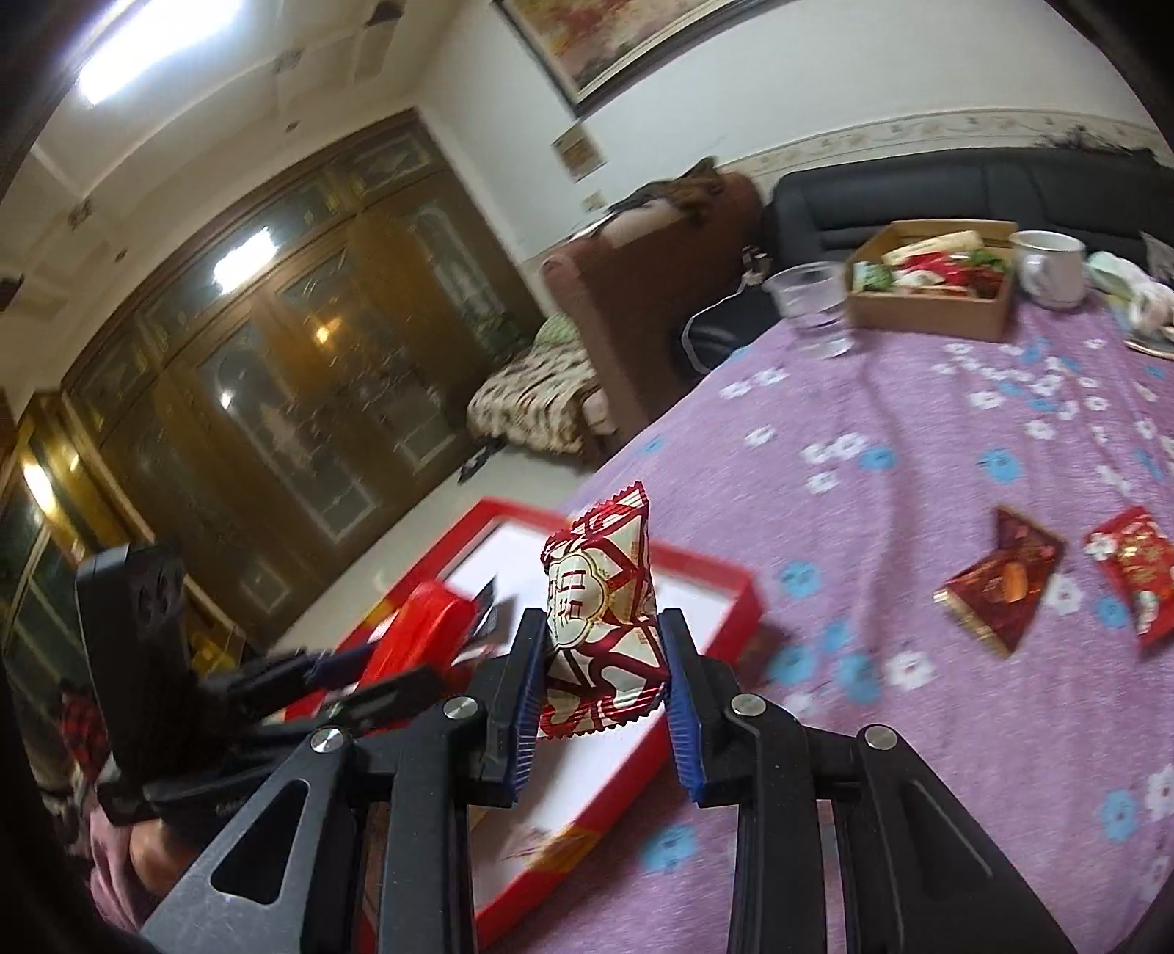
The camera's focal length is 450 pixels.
> if the fingers only open to 0.05 m, is the red flower-print snack packet @ [609, 671] narrow enough for them? (Y/N)
Y
> From the camera's view, compared with the small dark red packet @ [976, 597], is the red flower-print snack packet @ [609, 671] right or left?
left
